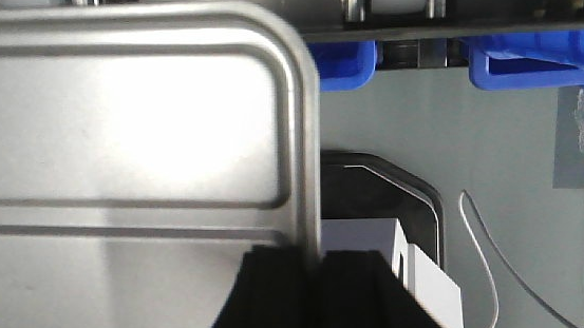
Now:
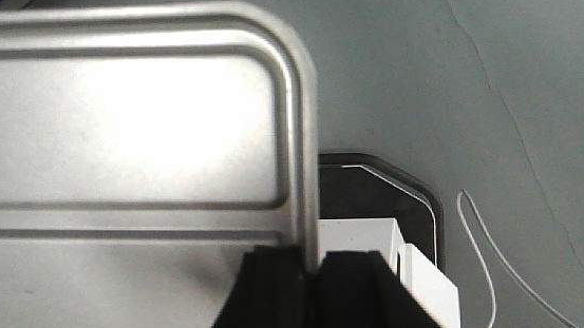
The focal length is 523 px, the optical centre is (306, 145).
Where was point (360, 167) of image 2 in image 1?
[362, 167]
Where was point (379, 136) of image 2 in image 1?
[382, 135]
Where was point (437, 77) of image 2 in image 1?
[441, 76]
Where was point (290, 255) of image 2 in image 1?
on the gripper
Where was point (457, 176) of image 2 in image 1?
[460, 176]
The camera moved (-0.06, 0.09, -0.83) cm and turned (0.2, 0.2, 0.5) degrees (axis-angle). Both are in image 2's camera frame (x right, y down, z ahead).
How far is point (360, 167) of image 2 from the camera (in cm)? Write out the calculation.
In image 1: (362, 167)
Lens distortion: small
Without the rotation = (362, 167) rotated by (-0.2, -0.2, -0.5) degrees = (360, 168)
Disparity in y = 168 - 167 = 1 px, too small to triangulate
Depth ≈ 107.5 cm
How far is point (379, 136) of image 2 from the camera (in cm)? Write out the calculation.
In image 1: (382, 135)
Lens distortion: small
Without the rotation = (382, 135) rotated by (-0.2, -0.2, -0.5) degrees = (380, 136)
Disparity in x = 380 - 379 = 1 px, too small to triangulate
Depth ≈ 100.5 cm
